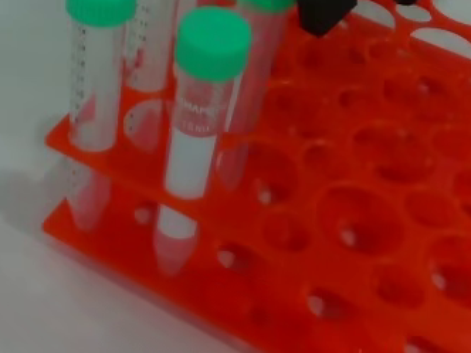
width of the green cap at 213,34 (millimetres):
20
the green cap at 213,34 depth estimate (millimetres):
235
